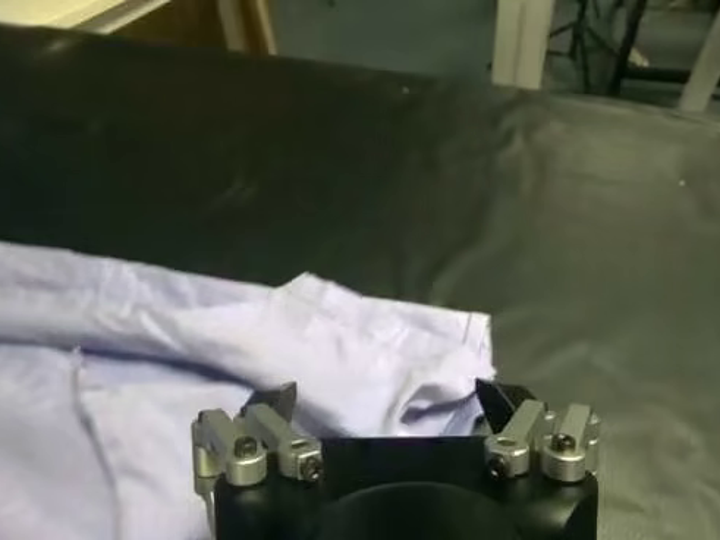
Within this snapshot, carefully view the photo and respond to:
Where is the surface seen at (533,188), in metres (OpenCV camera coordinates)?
(0.147, -0.069, 0.409)

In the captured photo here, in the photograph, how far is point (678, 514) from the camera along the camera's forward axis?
0.232 metres

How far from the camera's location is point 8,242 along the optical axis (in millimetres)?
418

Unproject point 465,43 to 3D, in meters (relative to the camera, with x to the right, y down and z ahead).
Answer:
(0.554, -1.185, 2.530)

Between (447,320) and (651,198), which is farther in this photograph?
(651,198)

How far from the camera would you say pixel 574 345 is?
0.993 feet

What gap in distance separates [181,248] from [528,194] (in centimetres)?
29.2

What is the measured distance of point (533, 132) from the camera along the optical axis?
464 millimetres

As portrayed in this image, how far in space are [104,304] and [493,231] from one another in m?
0.288

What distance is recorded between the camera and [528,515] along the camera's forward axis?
0.424 ft

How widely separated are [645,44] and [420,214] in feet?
8.430

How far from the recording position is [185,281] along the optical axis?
0.342 meters

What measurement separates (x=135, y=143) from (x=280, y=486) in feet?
1.545

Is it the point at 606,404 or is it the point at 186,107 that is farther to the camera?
the point at 186,107

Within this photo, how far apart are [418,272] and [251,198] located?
17.1 cm

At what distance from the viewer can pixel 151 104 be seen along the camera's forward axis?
0.568 m

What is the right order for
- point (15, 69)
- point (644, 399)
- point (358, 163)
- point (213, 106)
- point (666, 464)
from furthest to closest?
point (15, 69), point (213, 106), point (358, 163), point (644, 399), point (666, 464)

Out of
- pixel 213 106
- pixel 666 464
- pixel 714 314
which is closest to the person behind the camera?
pixel 666 464

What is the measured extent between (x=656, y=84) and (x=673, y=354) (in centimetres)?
228.5

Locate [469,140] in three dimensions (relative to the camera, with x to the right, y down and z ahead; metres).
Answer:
(0.106, -0.125, 0.466)

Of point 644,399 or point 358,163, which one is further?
point 358,163

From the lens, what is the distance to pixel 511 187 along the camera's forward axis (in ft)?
1.354

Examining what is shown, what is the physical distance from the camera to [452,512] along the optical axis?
12.7 cm
